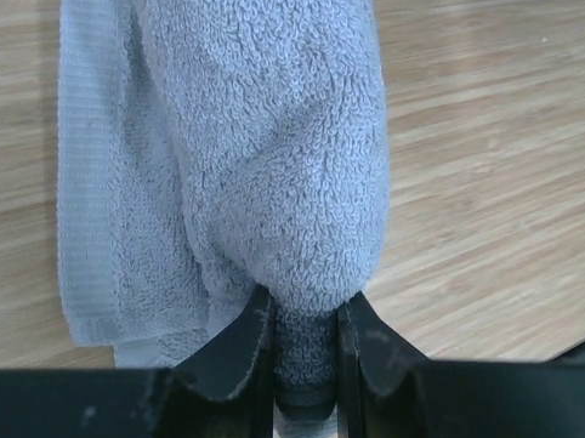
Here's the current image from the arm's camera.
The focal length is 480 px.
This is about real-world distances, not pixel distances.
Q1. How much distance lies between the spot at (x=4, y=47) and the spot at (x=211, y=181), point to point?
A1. 3 in.

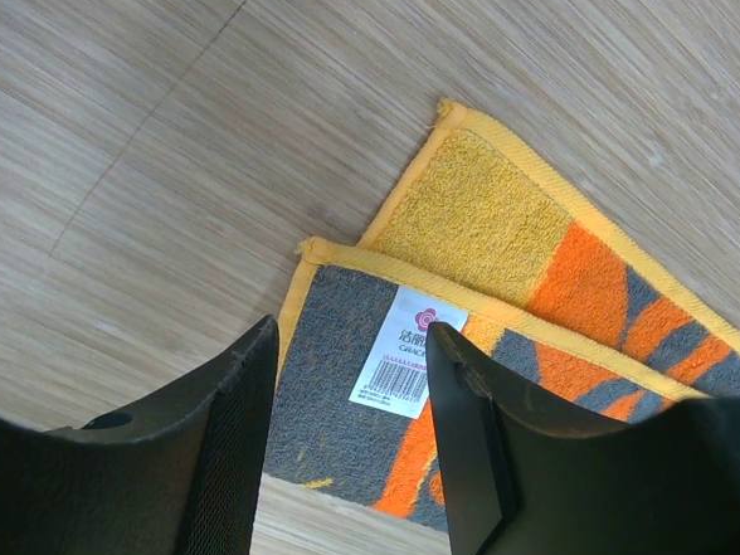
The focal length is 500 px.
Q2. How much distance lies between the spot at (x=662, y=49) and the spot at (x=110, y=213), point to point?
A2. 8 in.

